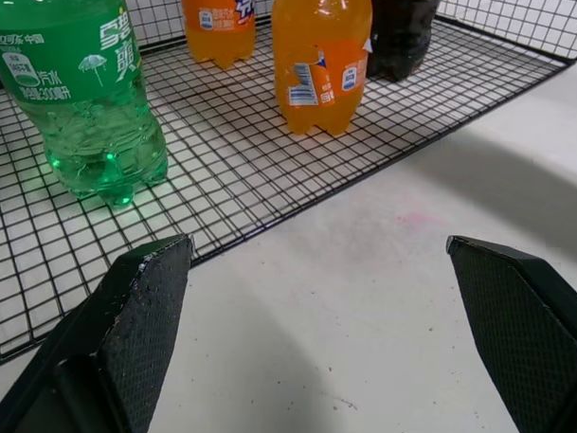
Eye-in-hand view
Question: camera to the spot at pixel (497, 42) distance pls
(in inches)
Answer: 15.0 in

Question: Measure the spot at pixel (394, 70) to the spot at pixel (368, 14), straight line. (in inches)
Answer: 4.1 in

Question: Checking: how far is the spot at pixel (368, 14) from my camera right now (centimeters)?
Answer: 21.8 cm

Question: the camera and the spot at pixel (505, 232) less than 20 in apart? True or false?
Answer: True

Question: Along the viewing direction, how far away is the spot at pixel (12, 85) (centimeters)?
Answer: 16.3 cm

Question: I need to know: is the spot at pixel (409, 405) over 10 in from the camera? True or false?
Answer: False

